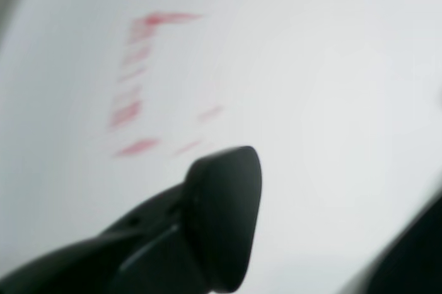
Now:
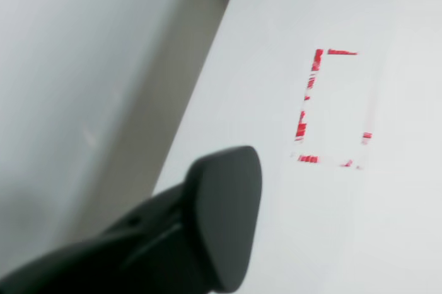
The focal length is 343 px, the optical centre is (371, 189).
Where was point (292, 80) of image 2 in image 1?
[118, 52]
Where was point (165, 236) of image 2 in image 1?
on the gripper
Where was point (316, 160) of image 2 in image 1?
[157, 141]
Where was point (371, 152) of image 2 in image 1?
[221, 127]
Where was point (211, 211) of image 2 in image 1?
on the gripper
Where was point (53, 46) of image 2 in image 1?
out of view
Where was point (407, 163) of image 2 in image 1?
[262, 136]
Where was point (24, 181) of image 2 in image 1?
out of view
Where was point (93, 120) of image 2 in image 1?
out of view
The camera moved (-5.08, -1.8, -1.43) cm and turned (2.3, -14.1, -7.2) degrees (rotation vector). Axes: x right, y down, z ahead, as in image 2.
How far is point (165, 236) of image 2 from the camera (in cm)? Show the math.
Match in image 1: it moves with the camera, so can't triangulate
Depth ≈ 7.0 cm
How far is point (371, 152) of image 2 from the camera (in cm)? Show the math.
Match in image 1: (221, 127)
Lens distortion: small
Without the rotation = (221, 127) rotated by (-2.3, 14.1, 7.2) degrees = (321, 133)
Disparity in x = 321 - 371 = -50 px
Pixels from centre = 321 - 371 = -50 px
Depth = (focal length · move right - pixels from centre · move ahead) / disparity = (343 · (-5.08) - (-50) · (-1.43)) / (-50) = (-1742.44 - 71.5) / (-50) = -1813.94 / (-50) = 36.3 cm
